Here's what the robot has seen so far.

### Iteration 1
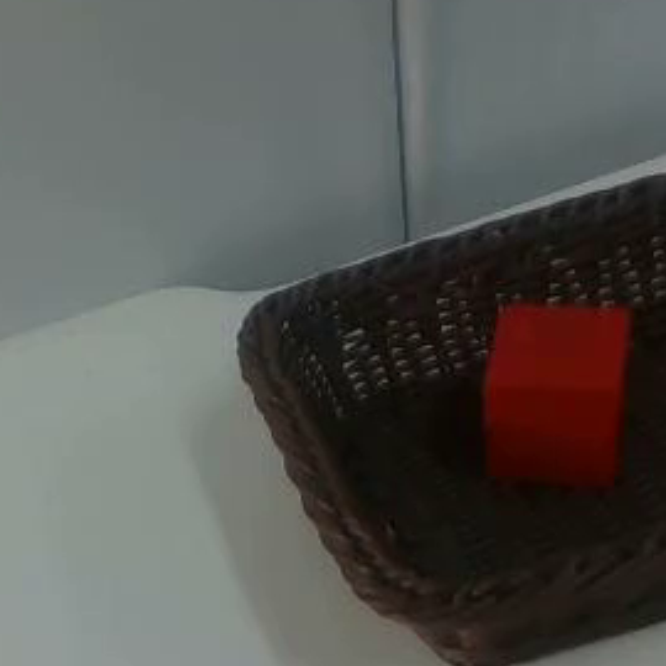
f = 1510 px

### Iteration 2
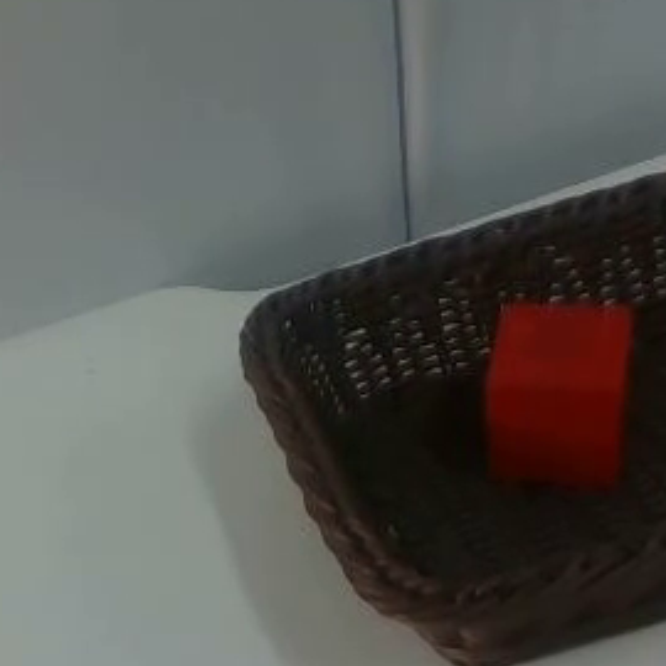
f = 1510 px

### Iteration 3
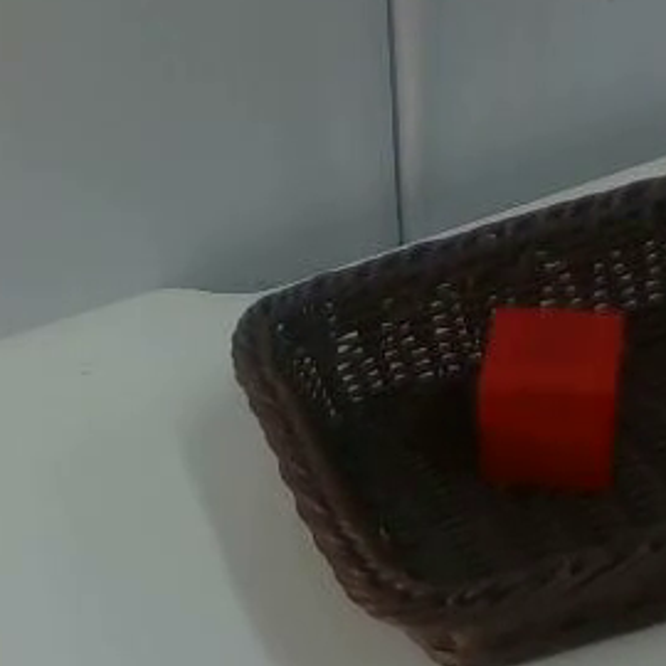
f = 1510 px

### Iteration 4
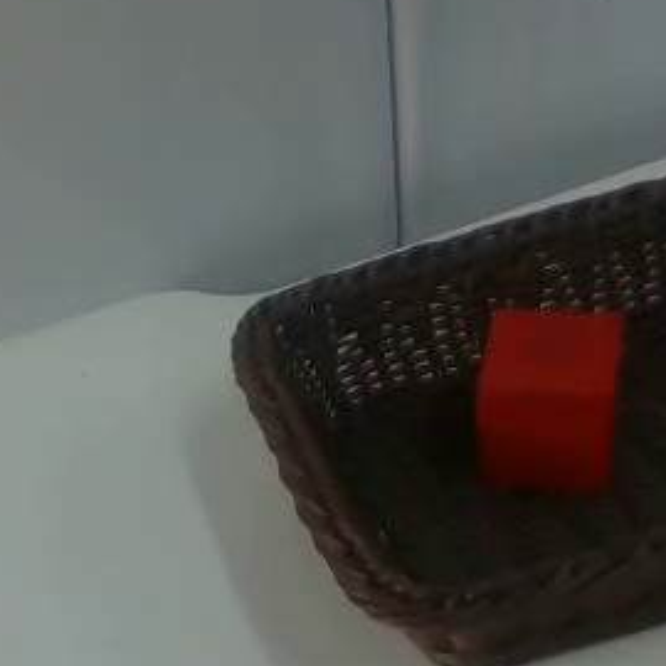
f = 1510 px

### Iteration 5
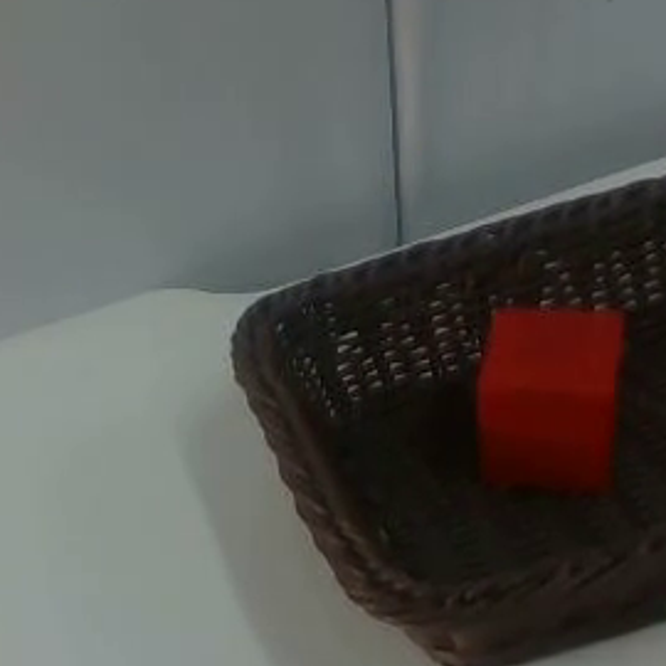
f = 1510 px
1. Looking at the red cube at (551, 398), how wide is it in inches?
1.9 inches
